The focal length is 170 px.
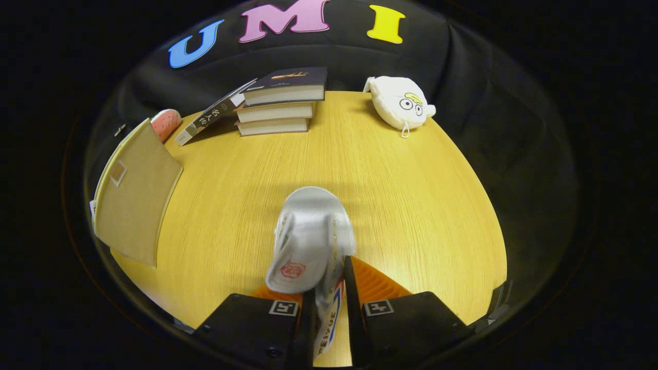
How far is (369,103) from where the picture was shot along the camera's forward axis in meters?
0.47

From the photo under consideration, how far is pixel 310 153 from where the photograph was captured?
30.7 cm

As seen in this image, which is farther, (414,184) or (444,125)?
(444,125)

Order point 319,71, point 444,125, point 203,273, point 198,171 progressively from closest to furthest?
point 203,273, point 198,171, point 319,71, point 444,125

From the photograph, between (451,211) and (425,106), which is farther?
(425,106)

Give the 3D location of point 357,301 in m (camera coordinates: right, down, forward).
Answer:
(0.013, 0.070, 0.074)

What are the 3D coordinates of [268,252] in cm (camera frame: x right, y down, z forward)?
(-8.5, 9.1, 19.5)

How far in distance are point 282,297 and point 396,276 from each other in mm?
154

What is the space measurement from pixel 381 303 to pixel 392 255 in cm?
14.2

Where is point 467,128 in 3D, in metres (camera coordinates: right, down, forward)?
(0.602, -0.327, 0.524)

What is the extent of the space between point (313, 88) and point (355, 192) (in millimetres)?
234

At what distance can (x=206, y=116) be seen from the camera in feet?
0.89

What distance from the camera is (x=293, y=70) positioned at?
1.254 ft

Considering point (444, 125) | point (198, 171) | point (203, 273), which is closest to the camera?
point (203, 273)

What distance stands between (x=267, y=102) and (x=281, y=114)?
0.04 meters

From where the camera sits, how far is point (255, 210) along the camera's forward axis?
0.23 m

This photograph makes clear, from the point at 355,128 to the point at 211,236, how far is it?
0.38 m

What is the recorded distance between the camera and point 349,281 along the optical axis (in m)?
0.10

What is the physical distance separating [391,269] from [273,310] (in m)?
0.17

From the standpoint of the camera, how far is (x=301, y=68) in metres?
0.41

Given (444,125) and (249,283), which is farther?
(444,125)

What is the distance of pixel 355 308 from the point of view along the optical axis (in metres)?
0.07

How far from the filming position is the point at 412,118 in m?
0.32
